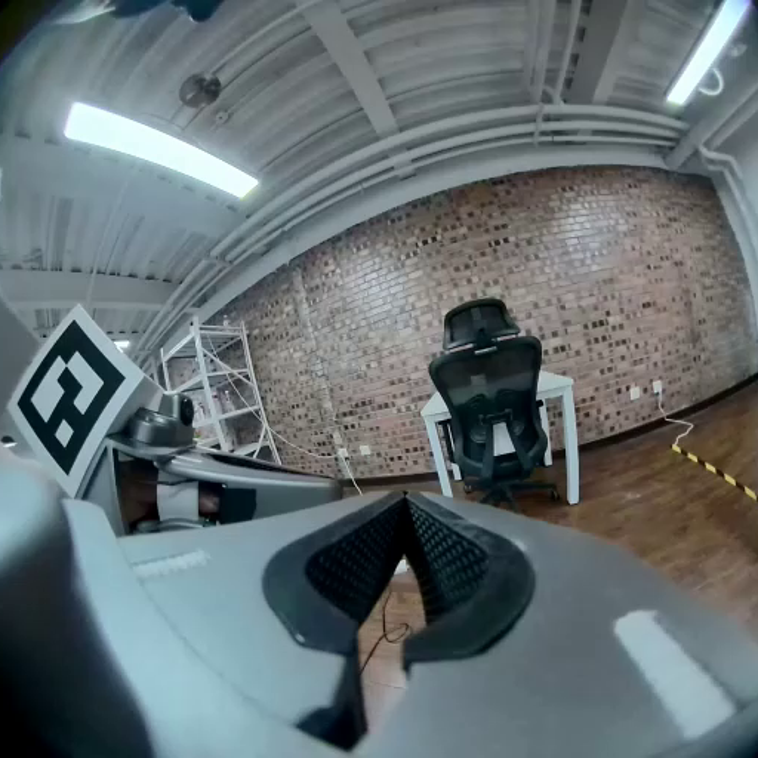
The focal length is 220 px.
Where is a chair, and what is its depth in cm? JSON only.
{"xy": [490, 401], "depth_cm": 104.4}
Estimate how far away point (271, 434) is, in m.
2.218
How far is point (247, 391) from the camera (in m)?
2.223
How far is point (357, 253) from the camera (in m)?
1.744
